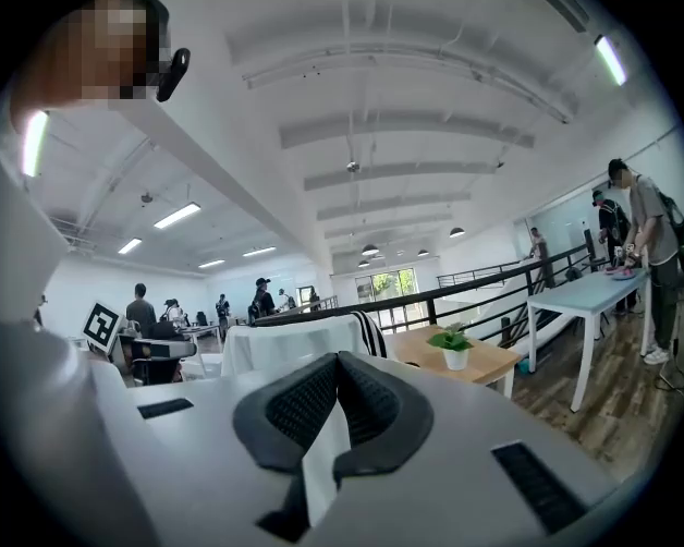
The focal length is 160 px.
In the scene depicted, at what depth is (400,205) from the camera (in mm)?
4901

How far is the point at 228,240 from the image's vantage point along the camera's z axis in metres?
5.17

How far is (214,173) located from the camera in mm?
958

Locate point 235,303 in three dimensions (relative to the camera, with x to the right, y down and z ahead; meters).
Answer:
(-4.206, 1.206, 5.825)

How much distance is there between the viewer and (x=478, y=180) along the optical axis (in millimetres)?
4022

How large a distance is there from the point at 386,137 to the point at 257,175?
2.50m

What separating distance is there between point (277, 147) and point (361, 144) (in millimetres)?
1519

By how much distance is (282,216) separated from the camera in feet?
7.26

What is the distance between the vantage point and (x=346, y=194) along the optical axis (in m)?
4.31

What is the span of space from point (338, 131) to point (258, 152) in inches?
52.76

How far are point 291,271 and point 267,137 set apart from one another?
4808 millimetres

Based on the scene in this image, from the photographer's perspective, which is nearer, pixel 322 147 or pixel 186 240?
pixel 322 147

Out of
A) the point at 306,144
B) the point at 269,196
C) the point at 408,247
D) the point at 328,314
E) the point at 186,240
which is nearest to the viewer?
the point at 328,314

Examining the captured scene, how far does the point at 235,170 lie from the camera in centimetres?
111.6

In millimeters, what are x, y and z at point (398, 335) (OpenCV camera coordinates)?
(475, 522, 1313)

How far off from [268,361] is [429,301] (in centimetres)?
145.3

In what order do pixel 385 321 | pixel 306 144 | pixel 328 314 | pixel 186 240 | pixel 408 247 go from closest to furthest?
pixel 328 314 < pixel 306 144 < pixel 186 240 < pixel 408 247 < pixel 385 321

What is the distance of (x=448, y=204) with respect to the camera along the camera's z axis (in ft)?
16.82

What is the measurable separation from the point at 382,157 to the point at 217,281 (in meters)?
7.56

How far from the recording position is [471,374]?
47.8 centimetres

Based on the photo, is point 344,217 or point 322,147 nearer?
point 322,147

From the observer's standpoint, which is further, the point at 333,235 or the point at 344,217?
the point at 333,235

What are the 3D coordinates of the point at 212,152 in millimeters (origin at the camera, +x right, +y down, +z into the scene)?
(-914, -859, 817)
